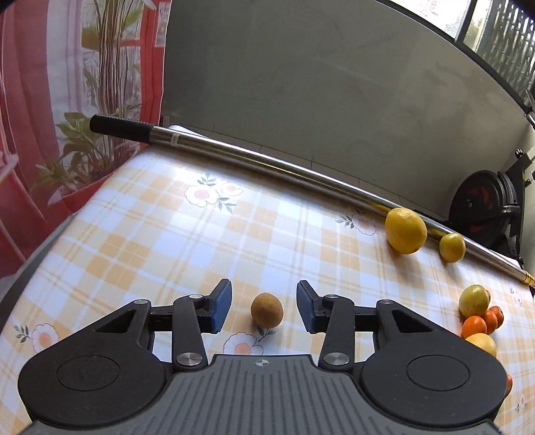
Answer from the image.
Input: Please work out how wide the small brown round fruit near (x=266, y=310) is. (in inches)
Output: about 1.0 inches
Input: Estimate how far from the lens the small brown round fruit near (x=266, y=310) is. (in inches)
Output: about 7.3 inches
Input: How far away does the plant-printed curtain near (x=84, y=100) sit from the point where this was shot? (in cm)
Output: about 42.5 centimeters
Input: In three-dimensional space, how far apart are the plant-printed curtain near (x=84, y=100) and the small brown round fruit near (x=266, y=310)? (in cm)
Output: about 61.0 centimeters
